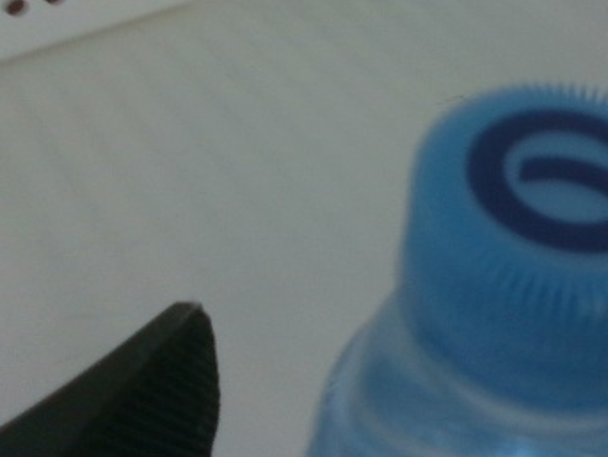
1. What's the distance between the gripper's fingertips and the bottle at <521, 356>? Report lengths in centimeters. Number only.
13.2
